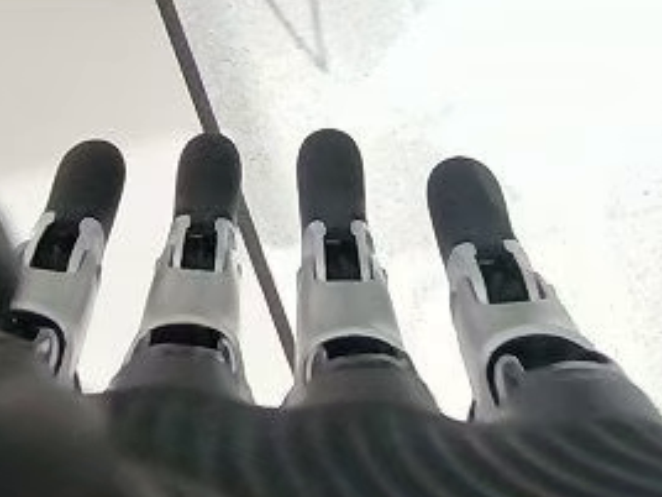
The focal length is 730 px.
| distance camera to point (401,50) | 21in. |
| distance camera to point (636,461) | 3in. |
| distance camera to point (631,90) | 20in. |
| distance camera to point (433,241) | 22in. |
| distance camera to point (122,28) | 15in. |
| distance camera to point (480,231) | 5in. |
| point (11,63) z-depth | 11in. |
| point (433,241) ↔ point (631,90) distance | 7in. |
